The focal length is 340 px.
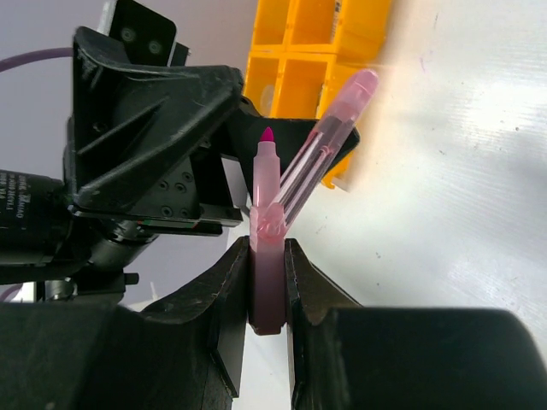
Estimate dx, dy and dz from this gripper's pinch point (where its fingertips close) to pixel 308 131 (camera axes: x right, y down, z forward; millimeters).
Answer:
(20, -54, 17)

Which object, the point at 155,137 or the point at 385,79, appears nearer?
the point at 155,137

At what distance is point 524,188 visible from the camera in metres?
0.311

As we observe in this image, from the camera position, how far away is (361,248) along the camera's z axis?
48.7 cm

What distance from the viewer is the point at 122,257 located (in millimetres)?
238

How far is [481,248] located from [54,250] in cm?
37.6

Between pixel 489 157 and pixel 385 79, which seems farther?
pixel 385 79

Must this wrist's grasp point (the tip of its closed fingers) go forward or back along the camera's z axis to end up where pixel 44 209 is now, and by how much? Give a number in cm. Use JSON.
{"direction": "forward", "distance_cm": 4.3}

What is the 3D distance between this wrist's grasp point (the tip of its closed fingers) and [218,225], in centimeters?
5.6

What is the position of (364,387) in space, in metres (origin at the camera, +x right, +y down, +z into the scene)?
(0.007, 0.016, 0.029)

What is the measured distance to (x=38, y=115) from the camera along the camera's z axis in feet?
1.856

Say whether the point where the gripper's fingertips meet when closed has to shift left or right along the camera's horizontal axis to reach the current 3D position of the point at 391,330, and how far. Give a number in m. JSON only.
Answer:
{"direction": "right", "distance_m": 0.017}

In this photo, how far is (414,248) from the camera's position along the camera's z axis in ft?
1.355

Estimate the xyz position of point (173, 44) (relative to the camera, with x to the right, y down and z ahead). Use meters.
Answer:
(-0.075, -0.109, 0.230)

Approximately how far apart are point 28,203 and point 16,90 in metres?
0.491

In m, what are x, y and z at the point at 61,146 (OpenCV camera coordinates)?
(-0.397, -0.101, 0.600)

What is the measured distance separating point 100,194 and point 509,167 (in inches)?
13.78

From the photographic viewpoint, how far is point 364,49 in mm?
440

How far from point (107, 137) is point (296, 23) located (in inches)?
17.04

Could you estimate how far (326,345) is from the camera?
3.3 centimetres

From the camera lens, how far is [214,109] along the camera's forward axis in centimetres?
10.7

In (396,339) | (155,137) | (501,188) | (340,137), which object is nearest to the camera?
(396,339)

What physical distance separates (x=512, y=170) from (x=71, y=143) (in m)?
0.359

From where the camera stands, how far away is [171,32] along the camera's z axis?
0.747 feet

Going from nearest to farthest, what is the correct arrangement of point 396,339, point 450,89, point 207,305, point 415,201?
point 396,339
point 207,305
point 450,89
point 415,201

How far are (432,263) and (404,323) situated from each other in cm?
40.0
